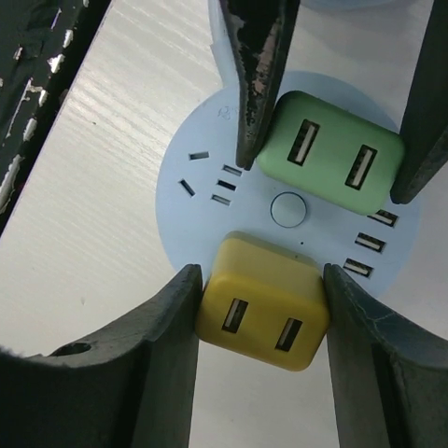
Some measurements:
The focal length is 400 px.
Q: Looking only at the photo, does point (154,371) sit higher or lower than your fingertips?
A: Lower.
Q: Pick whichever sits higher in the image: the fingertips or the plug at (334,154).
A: The plug at (334,154).
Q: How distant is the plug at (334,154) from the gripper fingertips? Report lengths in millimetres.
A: 55 mm.
